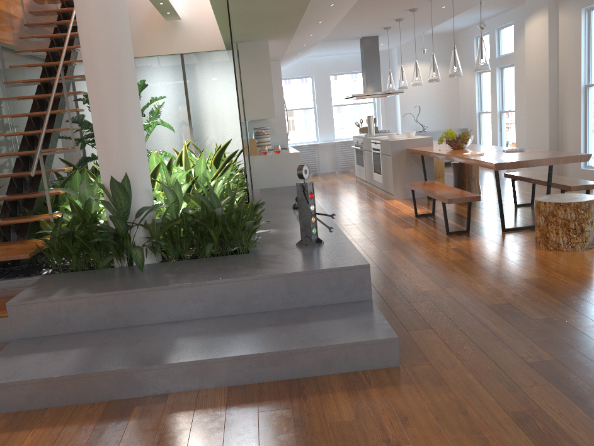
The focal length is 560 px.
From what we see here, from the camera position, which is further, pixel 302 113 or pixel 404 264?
pixel 302 113

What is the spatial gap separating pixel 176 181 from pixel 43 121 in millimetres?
2131

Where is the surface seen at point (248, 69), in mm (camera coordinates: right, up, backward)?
(-626, 1980, -7211)

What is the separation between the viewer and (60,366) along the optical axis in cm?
274

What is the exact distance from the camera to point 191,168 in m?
4.71

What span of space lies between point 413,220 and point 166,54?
13.4 feet

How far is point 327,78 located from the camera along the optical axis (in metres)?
12.3

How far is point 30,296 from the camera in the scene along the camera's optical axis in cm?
325

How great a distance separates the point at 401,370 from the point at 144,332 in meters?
1.42

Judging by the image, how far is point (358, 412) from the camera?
237cm

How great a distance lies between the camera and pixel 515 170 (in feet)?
32.2

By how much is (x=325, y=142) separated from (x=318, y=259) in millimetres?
9086

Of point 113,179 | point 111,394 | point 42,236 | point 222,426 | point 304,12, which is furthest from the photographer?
point 304,12

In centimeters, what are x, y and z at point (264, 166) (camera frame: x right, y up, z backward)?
(-43, 75, -745)

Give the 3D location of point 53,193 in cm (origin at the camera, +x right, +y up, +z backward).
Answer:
(-191, 23, -437)

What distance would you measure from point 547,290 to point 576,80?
17.1 ft

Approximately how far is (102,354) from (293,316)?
103cm

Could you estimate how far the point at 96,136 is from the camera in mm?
3708

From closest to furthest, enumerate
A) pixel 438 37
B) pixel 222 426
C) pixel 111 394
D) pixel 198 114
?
pixel 222 426 < pixel 111 394 < pixel 198 114 < pixel 438 37

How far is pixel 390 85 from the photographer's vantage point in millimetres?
8933

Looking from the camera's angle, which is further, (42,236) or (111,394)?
(42,236)

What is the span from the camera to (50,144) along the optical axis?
195 inches

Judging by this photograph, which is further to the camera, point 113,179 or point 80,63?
point 80,63
